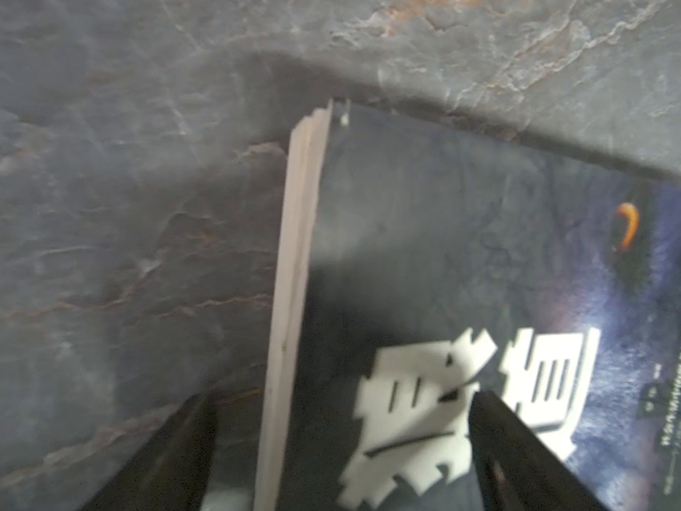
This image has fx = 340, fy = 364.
Give me the fingertip distance to the black book. (in m) Just the number.
0.067
